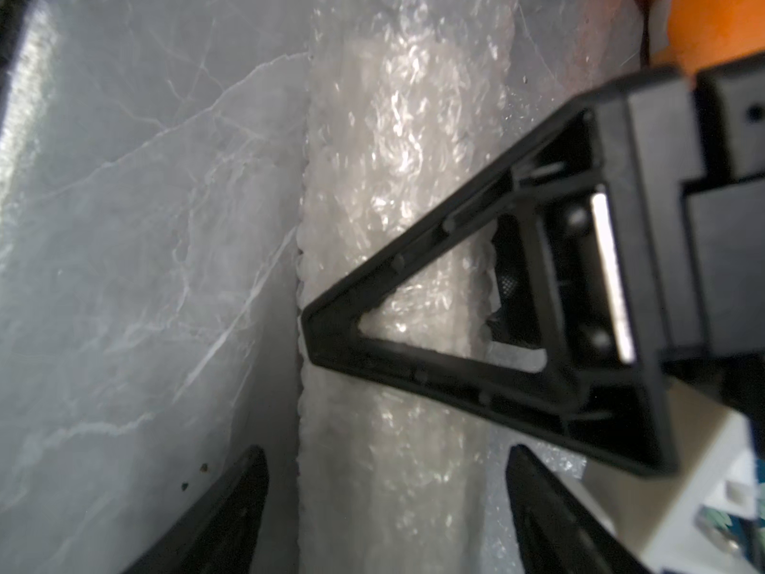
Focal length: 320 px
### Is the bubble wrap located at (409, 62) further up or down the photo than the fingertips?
The bubble wrap located at (409, 62) is further up in the photo.

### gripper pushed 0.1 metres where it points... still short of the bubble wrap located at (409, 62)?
no

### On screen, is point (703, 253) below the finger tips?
No.

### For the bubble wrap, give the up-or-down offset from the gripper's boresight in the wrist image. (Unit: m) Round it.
Approximately 0.10 metres up.

